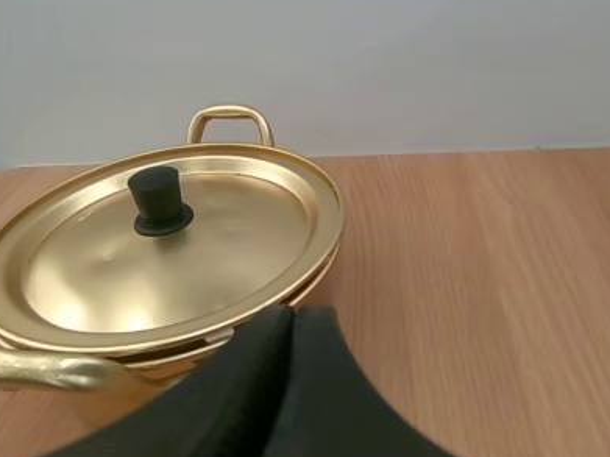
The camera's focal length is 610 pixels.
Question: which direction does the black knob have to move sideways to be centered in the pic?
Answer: right

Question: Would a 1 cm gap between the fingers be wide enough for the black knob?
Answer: no

